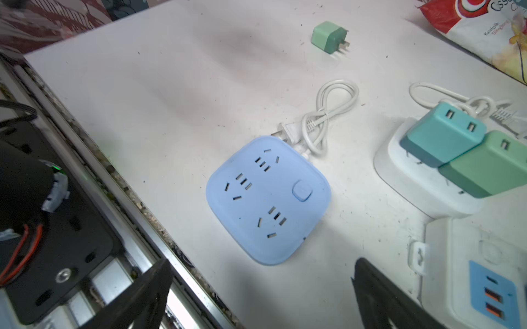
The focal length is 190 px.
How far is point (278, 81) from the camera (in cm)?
28.5
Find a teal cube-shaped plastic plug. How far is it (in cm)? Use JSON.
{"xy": [447, 132], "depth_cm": 16.0}
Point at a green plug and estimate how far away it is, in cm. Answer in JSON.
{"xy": [328, 37], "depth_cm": 31.2}
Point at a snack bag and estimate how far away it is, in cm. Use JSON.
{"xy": [460, 15], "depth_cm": 33.5}
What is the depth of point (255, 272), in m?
0.164
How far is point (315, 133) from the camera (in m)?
0.233
